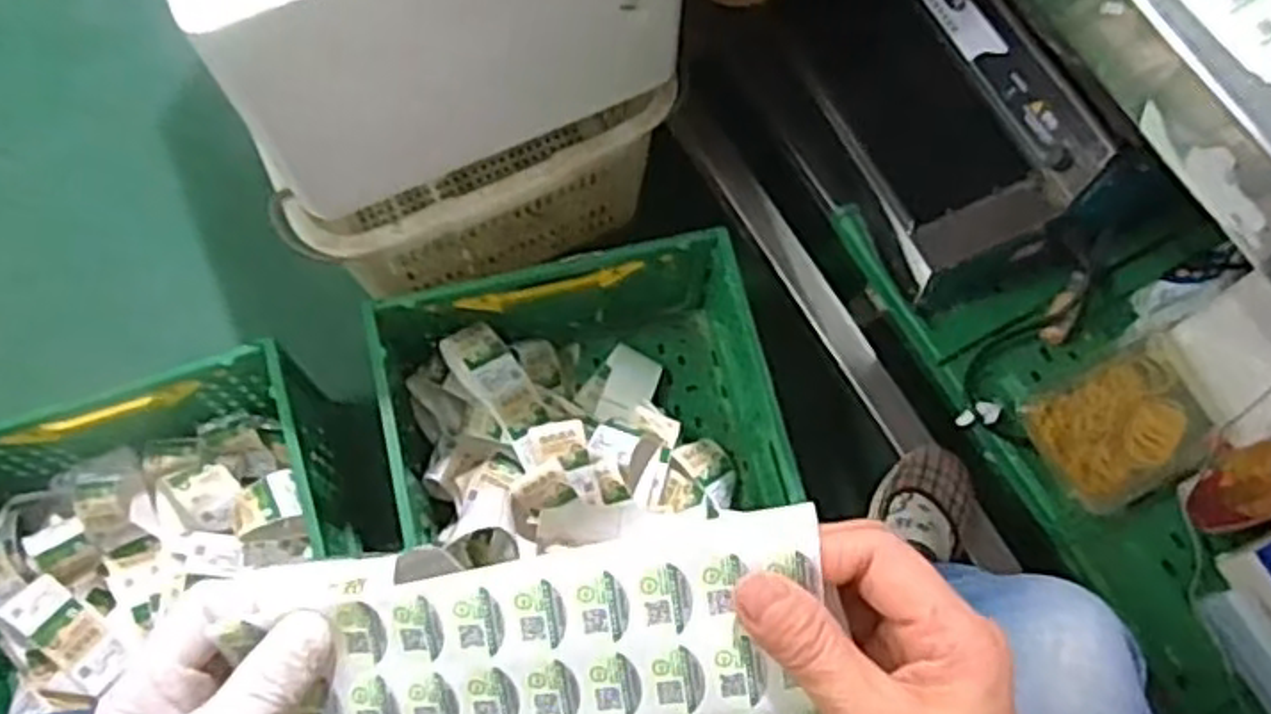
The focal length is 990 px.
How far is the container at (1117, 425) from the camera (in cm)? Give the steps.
Edges: (1047, 471), (1190, 387)
Real size ≈ 16.2 cm
Apparent size = √((1190 − 1047)² + (471 − 387)²) = 166 px
Depth = focal length × real size / apparent size = 990 × 16.2 / 166 = 96.6 cm
